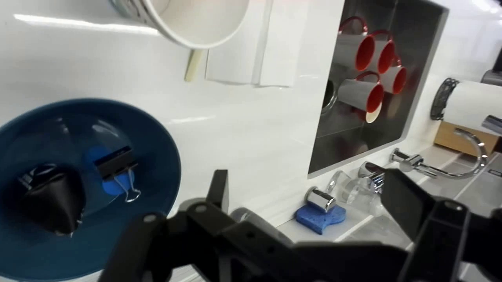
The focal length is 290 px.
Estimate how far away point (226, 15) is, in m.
0.229
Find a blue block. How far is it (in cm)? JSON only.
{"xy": [316, 219], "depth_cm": 64.9}
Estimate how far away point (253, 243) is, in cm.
8.8
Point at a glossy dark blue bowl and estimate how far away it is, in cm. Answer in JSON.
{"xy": [51, 135], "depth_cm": 27.8}
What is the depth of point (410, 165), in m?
0.930
